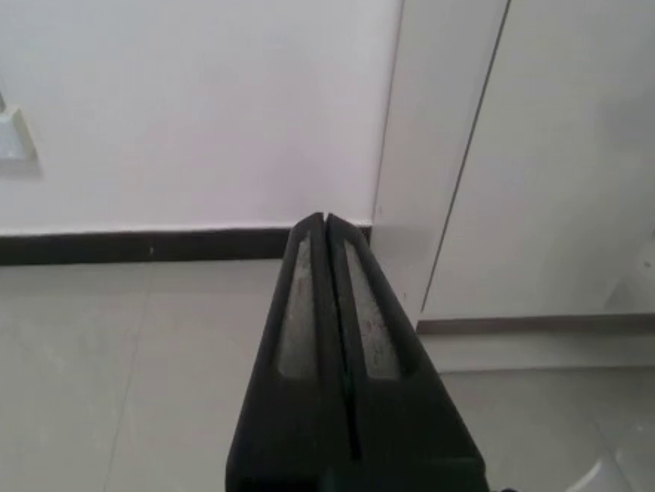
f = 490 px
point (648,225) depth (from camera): 52.9 centimeters
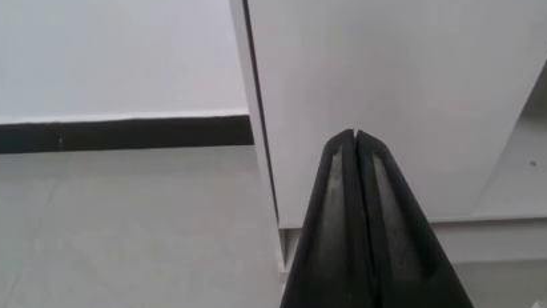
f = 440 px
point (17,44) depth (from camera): 59.1 centimeters
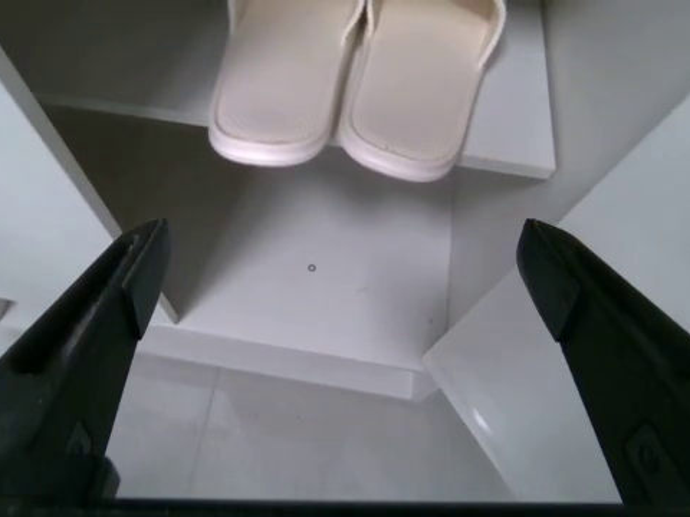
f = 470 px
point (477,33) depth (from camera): 30.8 centimeters
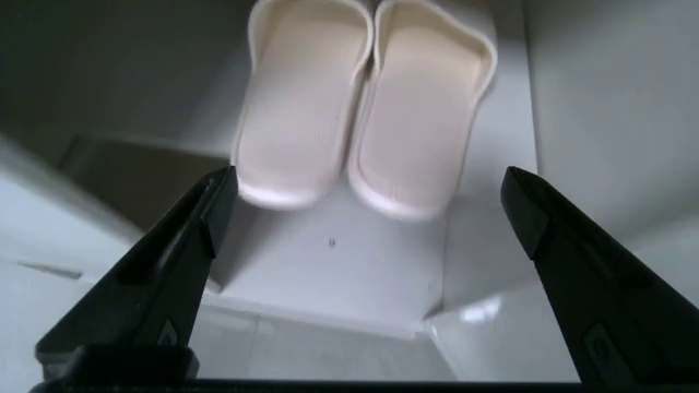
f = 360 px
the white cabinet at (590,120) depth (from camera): 20.3 centimeters
